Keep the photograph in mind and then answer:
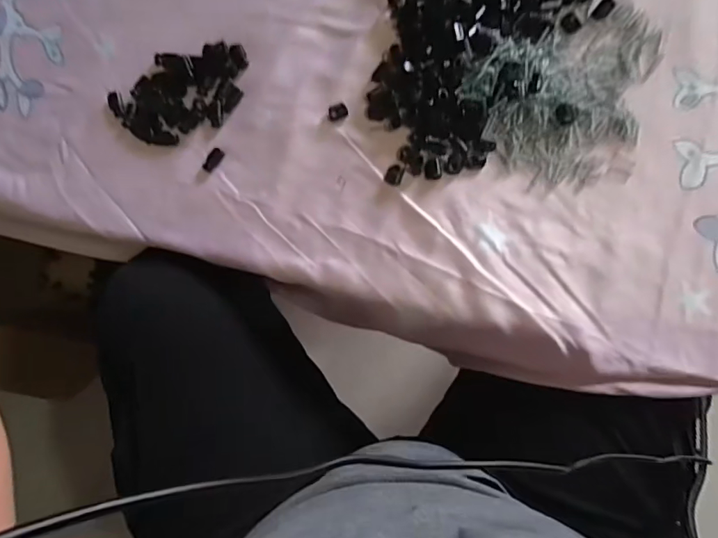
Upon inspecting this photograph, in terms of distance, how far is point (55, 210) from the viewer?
1.352 feet

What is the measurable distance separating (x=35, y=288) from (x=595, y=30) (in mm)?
925

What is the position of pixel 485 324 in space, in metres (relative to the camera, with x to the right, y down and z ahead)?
(0.095, 0.043, 0.384)

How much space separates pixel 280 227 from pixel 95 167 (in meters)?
0.172

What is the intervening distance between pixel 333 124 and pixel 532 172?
157 mm

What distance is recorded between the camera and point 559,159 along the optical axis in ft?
1.252

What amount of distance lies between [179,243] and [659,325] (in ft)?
1.224

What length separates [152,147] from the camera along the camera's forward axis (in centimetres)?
40.3

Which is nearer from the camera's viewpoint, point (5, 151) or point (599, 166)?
point (599, 166)

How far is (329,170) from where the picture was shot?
396 millimetres

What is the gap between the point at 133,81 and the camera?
406 millimetres

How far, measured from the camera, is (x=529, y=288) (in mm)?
379

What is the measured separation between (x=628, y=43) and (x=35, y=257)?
0.929 m

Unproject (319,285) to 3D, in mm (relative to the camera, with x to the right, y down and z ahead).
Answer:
(-32, 13, 396)

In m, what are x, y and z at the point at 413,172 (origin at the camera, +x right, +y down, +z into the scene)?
(0.042, -0.076, 0.388)

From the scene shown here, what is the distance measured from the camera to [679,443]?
381mm

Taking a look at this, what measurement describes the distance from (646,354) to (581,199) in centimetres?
12.1

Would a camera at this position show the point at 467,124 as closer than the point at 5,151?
Yes

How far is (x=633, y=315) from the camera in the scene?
37.6 centimetres

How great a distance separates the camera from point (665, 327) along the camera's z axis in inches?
14.67
